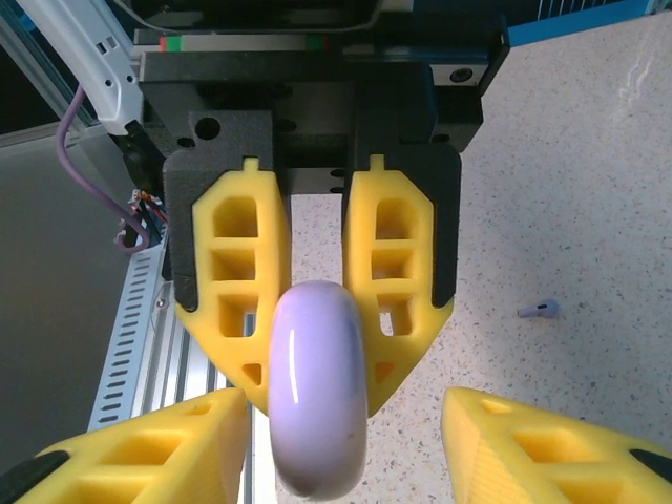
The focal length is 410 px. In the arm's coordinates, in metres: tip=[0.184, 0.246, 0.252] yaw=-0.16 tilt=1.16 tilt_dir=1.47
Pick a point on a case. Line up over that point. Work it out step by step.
Case: pixel (317, 395)
Spot straight below the gripper: (343, 408)
Gap right in the picture ≈ -0.004 m
Gap up in the picture ≈ -0.002 m
Picture right, in the arm's axes = (cos(yaw), sin(yaw)) = (cos(-0.16), sin(-0.16)) = (0.987, -0.159)
Picture up, in the arm's axes = (-sin(yaw), cos(yaw)) = (0.159, 0.987)
Move = gap right × picture right + gap up × picture up = -0.004 × (0.987, -0.159) + (-0.002) × (0.159, 0.987) = (-0.004, -0.001) m
Goal = tip + move = (0.184, 0.246) + (-0.004, -0.001) = (0.180, 0.245) m
Distance to move = √((-0.004)² + (-0.001)²) = 0.004 m
Lined up already (within 0.02 m)? 0.004 < 0.02, so yes
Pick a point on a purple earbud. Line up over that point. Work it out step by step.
Purple earbud: pixel (539, 309)
Spot straight below the gripper: (343, 408)
Gap right in the picture ≈ 0.136 m
Gap up in the picture ≈ 0.155 m
Picture right, in the arm's axes = (cos(yaw), sin(yaw)) = (cos(-0.16), sin(-0.16)) = (0.987, -0.159)
Picture up, in the arm's axes = (-sin(yaw), cos(yaw)) = (0.159, 0.987)
Move = gap right × picture right + gap up × picture up = 0.136 × (0.987, -0.159) + 0.155 × (0.159, 0.987) = (0.159, 0.131) m
Goal = tip + move = (0.184, 0.246) + (0.159, 0.131) = (0.343, 0.377) m
Distance to move = √(0.159² + 0.131²) = 0.206 m
Lined up already (within 0.02 m)? 0.206 ≥ 0.02, so no
